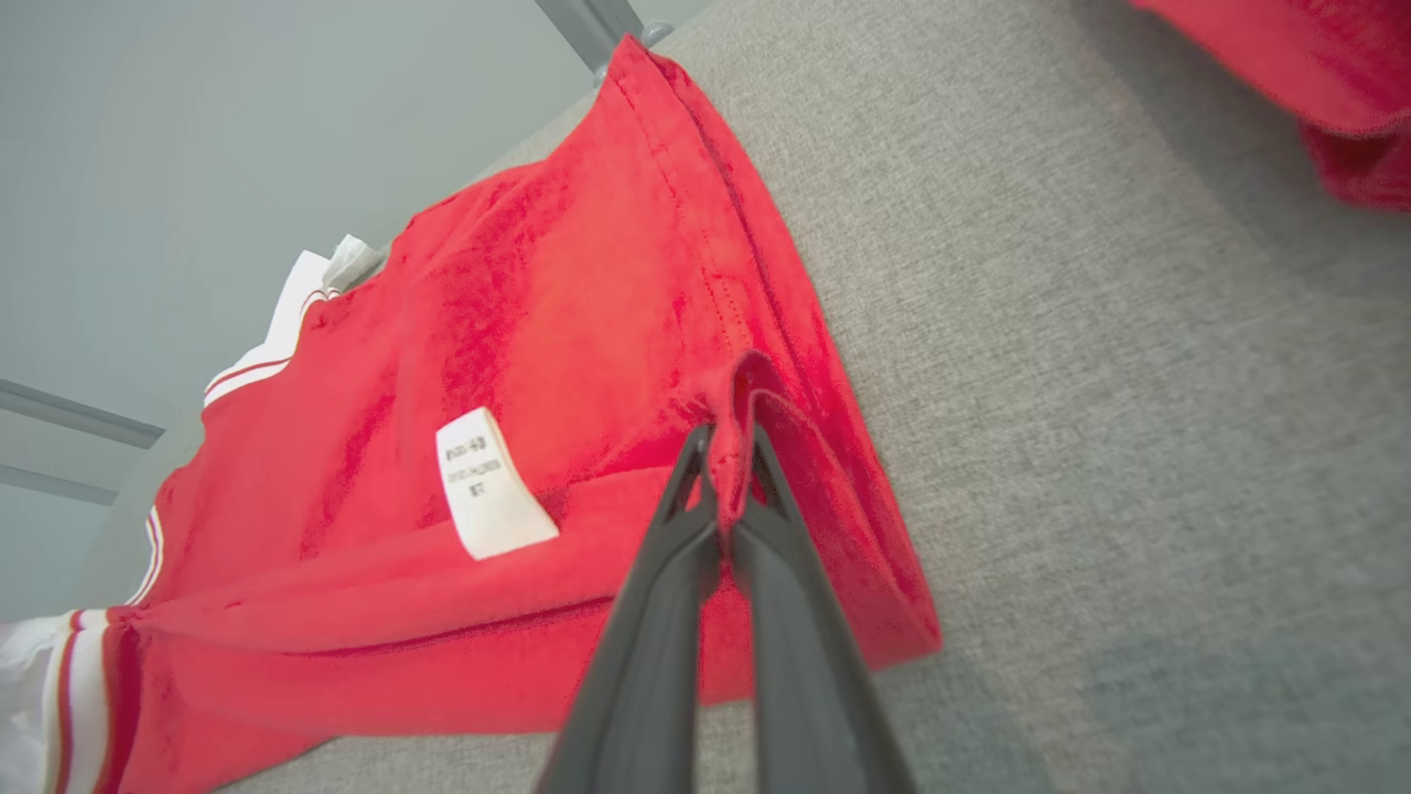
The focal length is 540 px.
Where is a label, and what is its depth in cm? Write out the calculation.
Pixel: (502, 519)
Edges: (446, 424), (517, 549)
Apparent size = √((517 - 446)² + (549 - 424)²) = 144 px
Actual size ≈ 3.2 cm
Depth = focal length · actual size / apparent size = 540 · 3.2 / 144 = 12.0 cm
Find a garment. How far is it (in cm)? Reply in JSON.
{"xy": [590, 304], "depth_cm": 16.9}
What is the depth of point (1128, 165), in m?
0.12
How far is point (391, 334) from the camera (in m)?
0.24
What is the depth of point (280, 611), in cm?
16.3
